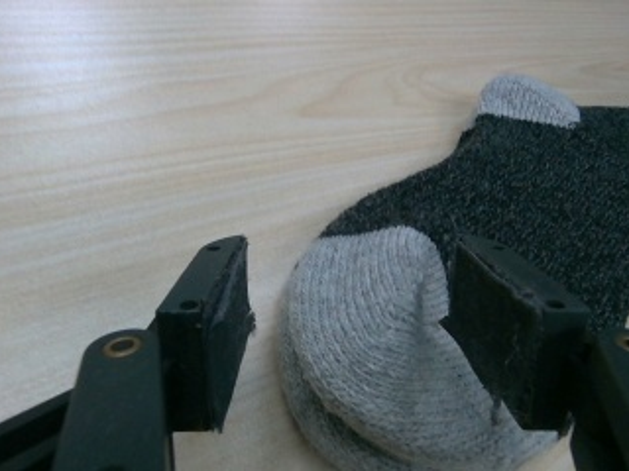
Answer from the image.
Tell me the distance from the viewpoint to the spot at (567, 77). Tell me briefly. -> Looks like 30.8cm.
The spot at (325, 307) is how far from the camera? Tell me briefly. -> The camera is 9.9cm from the spot at (325, 307).
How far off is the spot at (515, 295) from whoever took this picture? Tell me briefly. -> That's 7.4cm.
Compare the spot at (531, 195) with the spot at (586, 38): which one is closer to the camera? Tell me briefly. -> The spot at (531, 195) is the nearer one.
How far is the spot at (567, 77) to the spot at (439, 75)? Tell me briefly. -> I'd say 12.5cm.
